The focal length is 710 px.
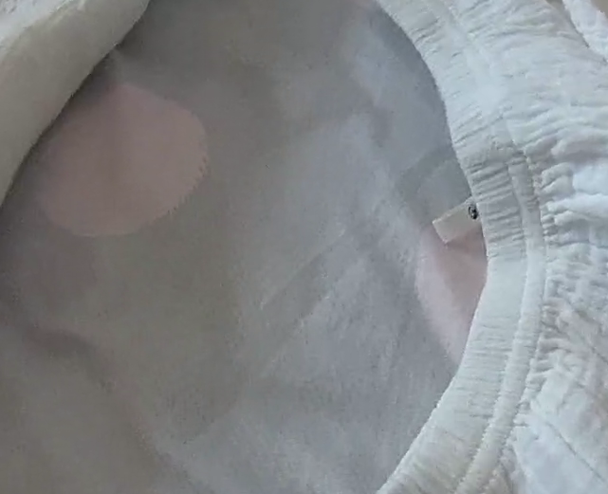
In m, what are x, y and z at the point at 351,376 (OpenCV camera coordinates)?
(0.013, 0.035, 0.187)

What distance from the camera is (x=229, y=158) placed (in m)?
0.242

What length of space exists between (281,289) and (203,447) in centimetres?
5.3

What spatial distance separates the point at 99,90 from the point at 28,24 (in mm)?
48

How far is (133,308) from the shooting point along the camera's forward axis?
0.670 ft

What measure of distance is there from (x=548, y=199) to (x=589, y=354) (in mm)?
47

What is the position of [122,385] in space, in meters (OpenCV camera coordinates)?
(-0.051, 0.036, 0.188)

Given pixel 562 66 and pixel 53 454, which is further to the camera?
pixel 562 66

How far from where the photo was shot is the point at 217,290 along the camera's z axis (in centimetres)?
20.7

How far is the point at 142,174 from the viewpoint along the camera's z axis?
0.783 feet

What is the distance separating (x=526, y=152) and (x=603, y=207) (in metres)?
0.029

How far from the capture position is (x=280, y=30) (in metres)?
0.292

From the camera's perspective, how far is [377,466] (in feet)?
0.558

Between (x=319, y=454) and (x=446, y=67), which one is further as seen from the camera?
(x=446, y=67)

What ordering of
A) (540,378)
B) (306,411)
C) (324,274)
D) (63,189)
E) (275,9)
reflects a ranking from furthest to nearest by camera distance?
1. (275,9)
2. (63,189)
3. (324,274)
4. (306,411)
5. (540,378)

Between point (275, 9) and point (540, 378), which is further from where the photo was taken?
point (275, 9)

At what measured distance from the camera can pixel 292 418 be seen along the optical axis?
0.180 metres

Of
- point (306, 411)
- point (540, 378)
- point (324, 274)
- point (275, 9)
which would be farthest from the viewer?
point (275, 9)

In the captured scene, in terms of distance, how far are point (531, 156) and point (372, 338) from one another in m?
0.069

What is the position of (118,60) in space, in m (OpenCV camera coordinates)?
(-0.079, -0.080, 0.281)

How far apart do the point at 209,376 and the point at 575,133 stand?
121 millimetres

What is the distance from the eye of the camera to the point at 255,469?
17.1cm

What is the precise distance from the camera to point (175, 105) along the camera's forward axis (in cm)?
26.1
